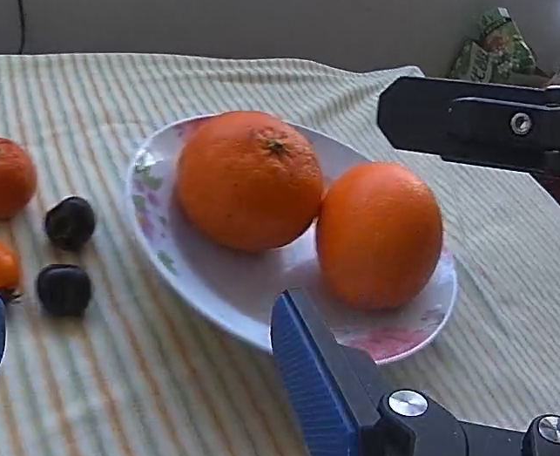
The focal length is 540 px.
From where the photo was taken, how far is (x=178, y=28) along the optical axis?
0.622m

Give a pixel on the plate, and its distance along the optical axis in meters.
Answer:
(150, 183), 0.251 meters

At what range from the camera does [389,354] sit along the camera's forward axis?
217 mm

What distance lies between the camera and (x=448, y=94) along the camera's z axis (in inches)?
5.06

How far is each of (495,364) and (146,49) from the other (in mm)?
536

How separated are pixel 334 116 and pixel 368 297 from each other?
0.754 ft

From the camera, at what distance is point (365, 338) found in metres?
0.234

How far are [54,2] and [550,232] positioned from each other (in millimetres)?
554

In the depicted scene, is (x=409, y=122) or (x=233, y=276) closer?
(x=409, y=122)

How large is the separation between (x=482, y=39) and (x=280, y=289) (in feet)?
2.651

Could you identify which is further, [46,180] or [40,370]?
[46,180]

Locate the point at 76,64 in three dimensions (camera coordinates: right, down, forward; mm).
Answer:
(-147, -120, 359)

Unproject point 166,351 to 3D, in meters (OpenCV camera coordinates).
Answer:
(-0.045, 0.052, 0.217)

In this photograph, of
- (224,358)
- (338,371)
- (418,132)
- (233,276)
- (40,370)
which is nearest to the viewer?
(338,371)

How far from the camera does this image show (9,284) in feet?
0.642

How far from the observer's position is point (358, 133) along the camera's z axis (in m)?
0.432

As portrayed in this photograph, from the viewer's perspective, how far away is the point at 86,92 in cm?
33.7

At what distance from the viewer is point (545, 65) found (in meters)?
1.114

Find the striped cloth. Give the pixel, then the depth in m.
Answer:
(115, 453), 0.175 m
